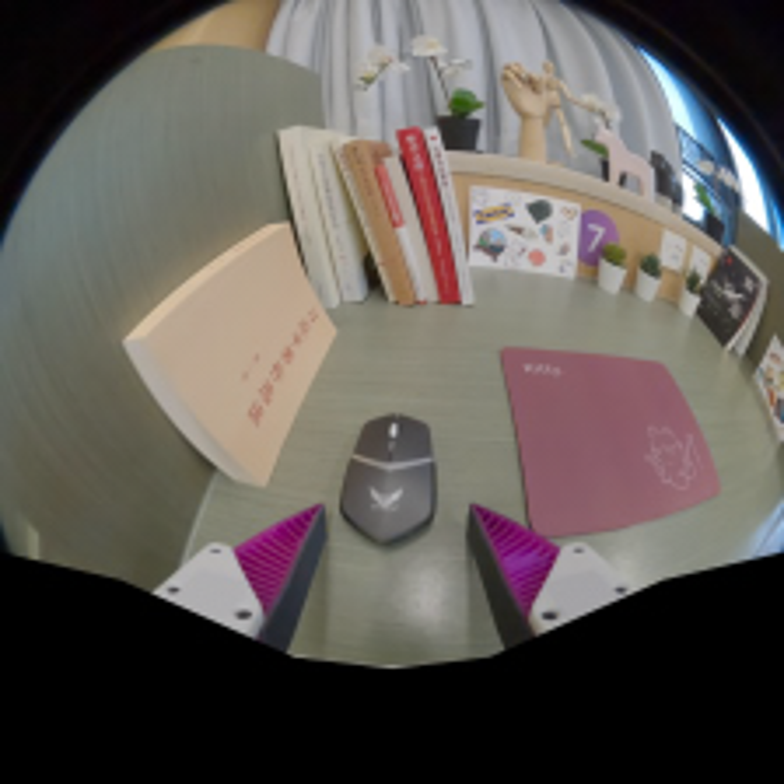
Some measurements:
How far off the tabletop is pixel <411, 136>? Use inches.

~9.1 in.

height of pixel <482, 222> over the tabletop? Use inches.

~3.3 in.

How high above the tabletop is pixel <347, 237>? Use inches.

~4.0 in.

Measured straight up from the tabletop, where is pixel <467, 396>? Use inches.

~0.0 in.

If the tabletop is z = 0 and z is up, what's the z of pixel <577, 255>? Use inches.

~1.6 in.

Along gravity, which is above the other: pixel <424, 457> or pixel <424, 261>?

Pixel <424, 261>.

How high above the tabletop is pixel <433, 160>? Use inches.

~7.8 in.

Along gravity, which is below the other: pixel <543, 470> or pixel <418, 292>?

Pixel <543, 470>.

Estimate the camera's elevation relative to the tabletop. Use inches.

~8.1 in.

